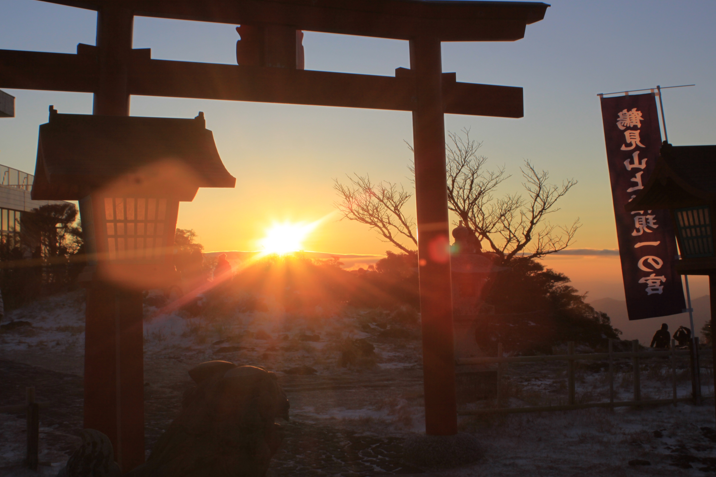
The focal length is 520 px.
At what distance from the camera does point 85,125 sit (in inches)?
138

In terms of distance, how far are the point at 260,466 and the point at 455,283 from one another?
7004mm

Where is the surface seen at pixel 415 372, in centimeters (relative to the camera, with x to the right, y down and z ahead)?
(147, 340, 1317)

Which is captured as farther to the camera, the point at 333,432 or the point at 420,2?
the point at 333,432

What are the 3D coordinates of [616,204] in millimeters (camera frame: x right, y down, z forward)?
(4240, -552, 8425)

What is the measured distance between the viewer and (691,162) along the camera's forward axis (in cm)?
386

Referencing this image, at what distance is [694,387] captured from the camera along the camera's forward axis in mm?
8131

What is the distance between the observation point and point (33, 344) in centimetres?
1551

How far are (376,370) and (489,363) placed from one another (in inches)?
203

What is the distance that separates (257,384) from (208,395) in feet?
0.92

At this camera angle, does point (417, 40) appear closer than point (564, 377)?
Yes

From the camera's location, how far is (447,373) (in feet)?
17.4

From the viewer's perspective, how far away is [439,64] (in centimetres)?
542

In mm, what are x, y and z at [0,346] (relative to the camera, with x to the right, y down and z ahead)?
(-10011, 3030, 14860)

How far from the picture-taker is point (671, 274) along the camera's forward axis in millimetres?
8293

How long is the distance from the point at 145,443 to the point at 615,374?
10902 millimetres

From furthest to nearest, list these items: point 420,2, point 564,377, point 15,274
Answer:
point 15,274, point 564,377, point 420,2

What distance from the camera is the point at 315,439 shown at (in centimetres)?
680

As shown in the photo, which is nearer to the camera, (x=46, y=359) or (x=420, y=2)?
(x=420, y=2)

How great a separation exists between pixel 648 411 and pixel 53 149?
334 inches

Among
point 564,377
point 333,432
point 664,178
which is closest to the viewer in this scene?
point 664,178

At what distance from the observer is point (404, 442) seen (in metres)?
6.12

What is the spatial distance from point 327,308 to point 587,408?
13818 mm
